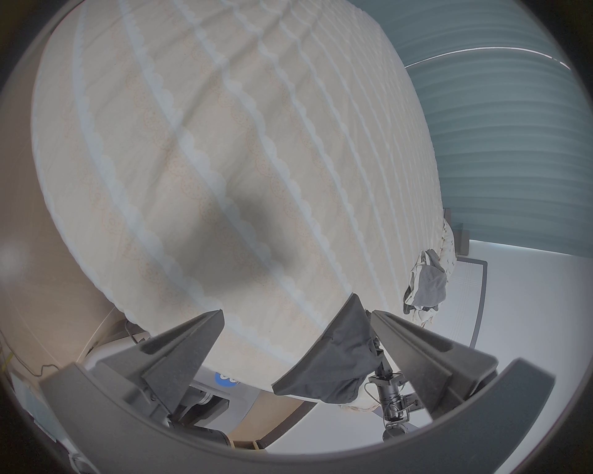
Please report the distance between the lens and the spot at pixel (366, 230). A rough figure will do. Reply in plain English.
The depth of the spot at pixel (366, 230) is 0.29 meters.

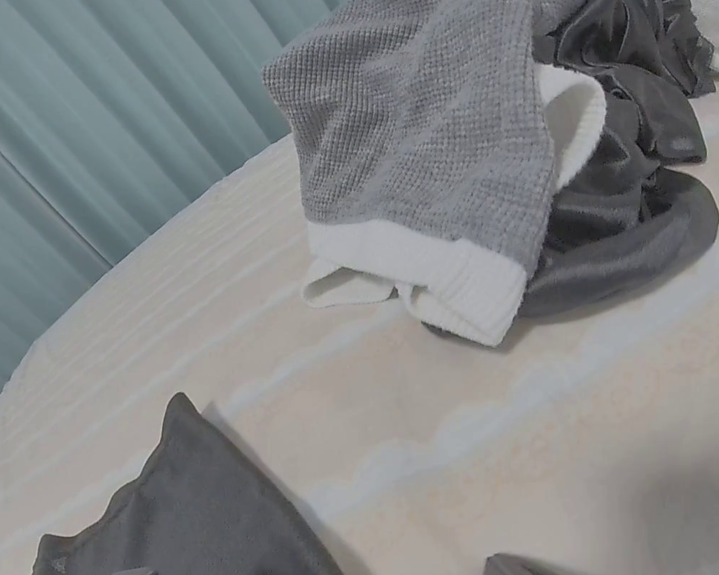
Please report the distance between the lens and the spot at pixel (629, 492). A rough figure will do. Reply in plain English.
The depth of the spot at pixel (629, 492) is 0.07 meters.

